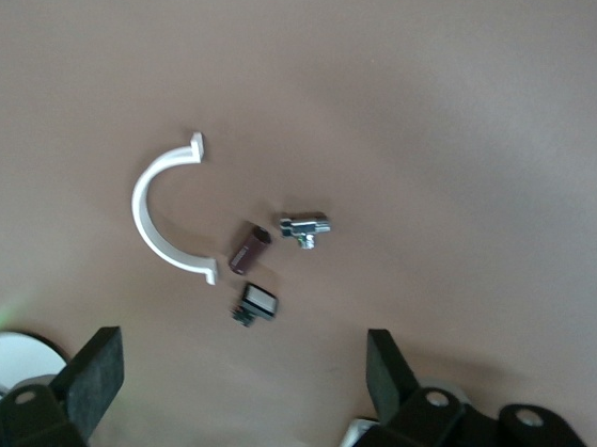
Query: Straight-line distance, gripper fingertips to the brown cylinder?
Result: Distance is 341 millimeters.
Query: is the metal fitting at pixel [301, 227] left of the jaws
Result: No
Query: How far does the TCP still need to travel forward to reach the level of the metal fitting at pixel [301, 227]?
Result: Roughly 335 millimeters ahead of the tips.
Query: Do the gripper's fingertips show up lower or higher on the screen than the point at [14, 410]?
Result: The gripper's fingertips are higher in the picture.
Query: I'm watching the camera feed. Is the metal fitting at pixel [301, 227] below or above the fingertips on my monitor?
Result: The metal fitting at pixel [301, 227] appears above the fingertips in the image.
